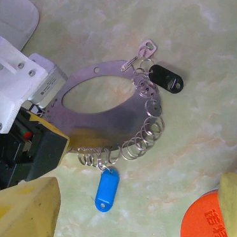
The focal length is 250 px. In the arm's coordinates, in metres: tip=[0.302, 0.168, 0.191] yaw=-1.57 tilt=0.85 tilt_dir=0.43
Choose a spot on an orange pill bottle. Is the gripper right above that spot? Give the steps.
Orange pill bottle: at (209, 224)
Where the gripper would land: (215, 177)
Gap right in the picture ≈ 0.010 m, ignoring height (the point only appears left of the landing spot because of the viewpoint)
Gap up in the picture ≈ -0.024 m
Picture right, in the arm's axes = (cos(yaw), sin(yaw)) = (cos(-1.57), sin(-1.57)) = (0.001, -1.000)
Picture up, in the arm's axes = (-sin(yaw), cos(yaw)) = (1.000, 0.001)
Move = gap right × picture right + gap up × picture up = 0.010 × (0.001, -1.000) + (-0.024) × (1.000, 0.001) = (-0.024, -0.010) m
Target = tip + move = (0.302, 0.168) + (-0.024, -0.010) = (0.278, 0.158) m
Distance to move = √((-0.024)² + (-0.010)²) = 0.026 m
Lined up (within 0.02 m)? 0.026 ≥ 0.02, so no
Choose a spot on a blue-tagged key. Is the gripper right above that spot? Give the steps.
Blue-tagged key: at (107, 189)
Where the gripper would land: (215, 177)
Gap right in the picture ≈ -0.119 m
Gap up in the picture ≈ -0.012 m
Picture right, in the arm's axes = (cos(yaw), sin(yaw)) = (cos(-1.57), sin(-1.57)) = (0.001, -1.000)
Picture up, in the arm's axes = (-sin(yaw), cos(yaw)) = (1.000, 0.001)
Move = gap right × picture right + gap up × picture up = -0.119 × (0.001, -1.000) + (-0.012) × (1.000, 0.001) = (-0.012, 0.119) m
Target = tip + move = (0.302, 0.168) + (-0.012, 0.119) = (0.290, 0.287) m
Distance to move = √((-0.012)² + 0.119²) = 0.120 m
Lined up (within 0.02 m)? 0.120 ≥ 0.02, so no
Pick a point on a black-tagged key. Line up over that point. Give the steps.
Black-tagged key: at (166, 79)
Where the gripper would land: (215, 177)
Gap right in the picture ≈ -0.043 m
Gap up in the picture ≈ 0.108 m
Picture right, in the arm's axes = (cos(yaw), sin(yaw)) = (cos(-1.57), sin(-1.57)) = (0.001, -1.000)
Picture up, in the arm's axes = (-sin(yaw), cos(yaw)) = (1.000, 0.001)
Move = gap right × picture right + gap up × picture up = -0.043 × (0.001, -1.000) + 0.108 × (1.000, 0.001) = (0.108, 0.043) m
Target = tip + move = (0.302, 0.168) + (0.108, 0.043) = (0.410, 0.211) m
Distance to move = √(0.108² + 0.043²) = 0.116 m
Already lined up (within 0.02 m)? 0.116 ≥ 0.02, so no
